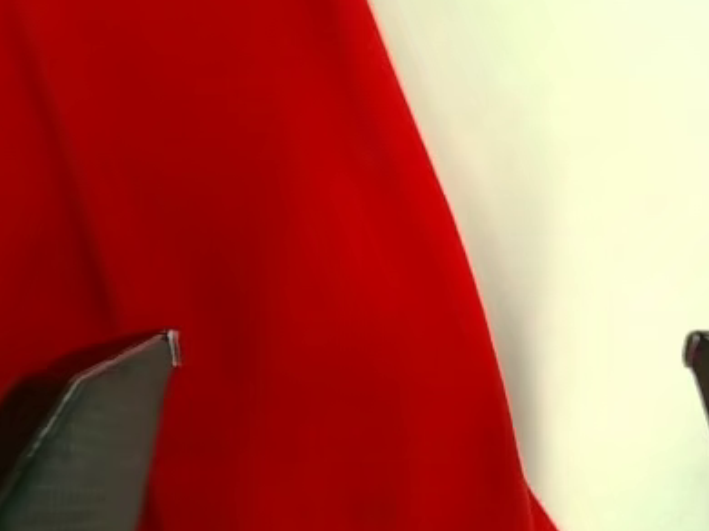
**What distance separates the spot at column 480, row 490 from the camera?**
Around 11.9 centimeters

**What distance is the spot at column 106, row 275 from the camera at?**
Around 12.0 centimeters

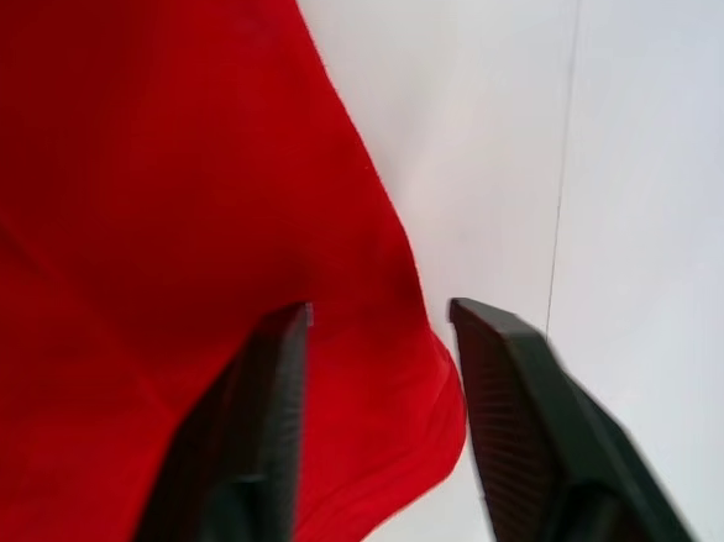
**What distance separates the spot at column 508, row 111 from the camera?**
Around 13.9 centimeters

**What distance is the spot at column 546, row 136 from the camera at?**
Around 15.2 centimeters

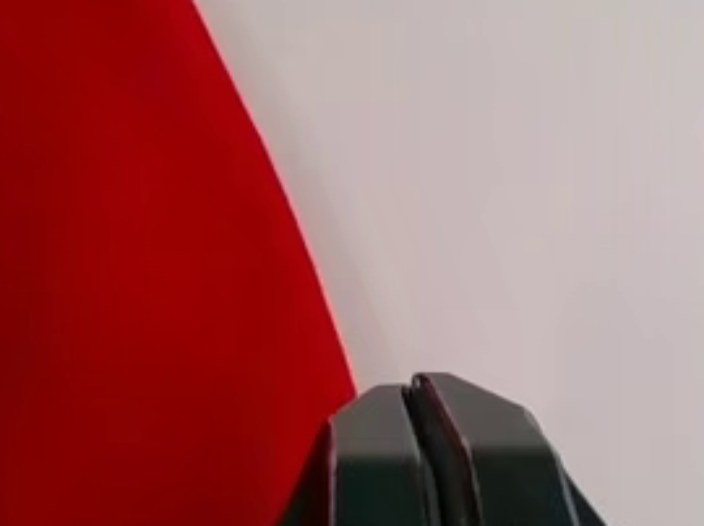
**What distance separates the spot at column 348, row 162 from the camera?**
Around 16.8 centimeters

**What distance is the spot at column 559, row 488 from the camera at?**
Around 7.0 centimeters

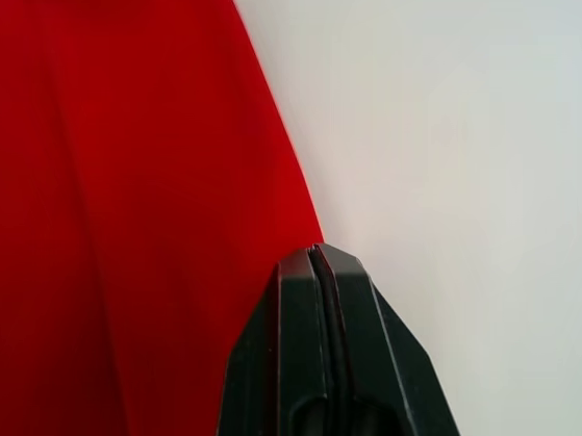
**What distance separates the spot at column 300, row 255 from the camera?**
Around 8.4 centimeters

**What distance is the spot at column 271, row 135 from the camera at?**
Around 11.9 centimeters

